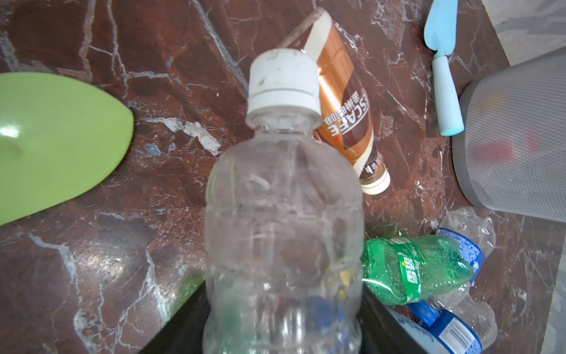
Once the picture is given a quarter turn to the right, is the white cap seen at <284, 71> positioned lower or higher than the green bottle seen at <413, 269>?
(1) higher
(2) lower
(1)

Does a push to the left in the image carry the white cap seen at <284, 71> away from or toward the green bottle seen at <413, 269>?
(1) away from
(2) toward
(1)

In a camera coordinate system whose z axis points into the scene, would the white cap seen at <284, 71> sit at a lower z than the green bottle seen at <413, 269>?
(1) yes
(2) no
(1)

